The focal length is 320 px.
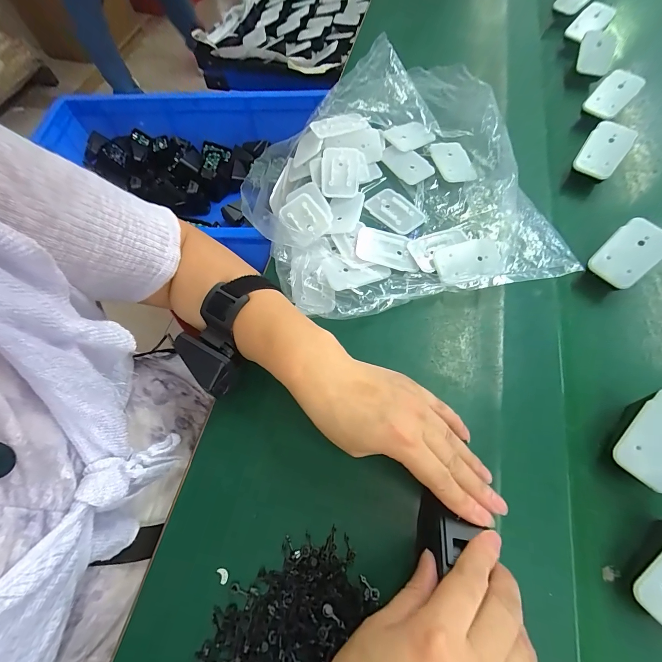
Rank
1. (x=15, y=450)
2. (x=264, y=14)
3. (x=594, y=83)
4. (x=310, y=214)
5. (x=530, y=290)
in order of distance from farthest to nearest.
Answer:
(x=264, y=14)
(x=594, y=83)
(x=310, y=214)
(x=530, y=290)
(x=15, y=450)

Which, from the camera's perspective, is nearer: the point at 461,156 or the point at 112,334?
the point at 112,334

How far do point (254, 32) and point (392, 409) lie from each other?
99.9cm

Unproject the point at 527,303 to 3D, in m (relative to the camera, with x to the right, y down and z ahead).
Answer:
(0.187, -0.027, 0.306)

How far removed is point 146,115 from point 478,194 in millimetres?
729

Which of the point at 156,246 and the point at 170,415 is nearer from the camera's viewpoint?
the point at 156,246

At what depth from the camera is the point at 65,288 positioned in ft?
0.676

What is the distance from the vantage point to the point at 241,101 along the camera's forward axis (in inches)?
26.44

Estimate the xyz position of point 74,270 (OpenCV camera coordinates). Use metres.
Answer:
(-0.168, -0.040, 0.210)

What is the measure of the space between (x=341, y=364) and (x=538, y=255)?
9.53 inches

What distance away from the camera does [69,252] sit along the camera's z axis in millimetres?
203

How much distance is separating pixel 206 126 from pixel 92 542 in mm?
790

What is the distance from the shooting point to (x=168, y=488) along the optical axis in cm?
28.7

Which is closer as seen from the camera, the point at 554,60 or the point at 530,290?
the point at 530,290

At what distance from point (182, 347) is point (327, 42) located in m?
0.842

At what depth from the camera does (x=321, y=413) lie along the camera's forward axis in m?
0.219

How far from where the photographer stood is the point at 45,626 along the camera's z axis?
0.584ft

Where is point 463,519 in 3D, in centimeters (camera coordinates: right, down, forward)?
(9.0, 12.8, 21.8)

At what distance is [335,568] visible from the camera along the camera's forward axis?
23.1 centimetres

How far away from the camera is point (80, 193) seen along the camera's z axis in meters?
0.204

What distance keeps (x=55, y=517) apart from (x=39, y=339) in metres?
0.099

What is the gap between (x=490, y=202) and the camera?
0.363m

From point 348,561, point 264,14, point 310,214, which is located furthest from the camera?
point 264,14
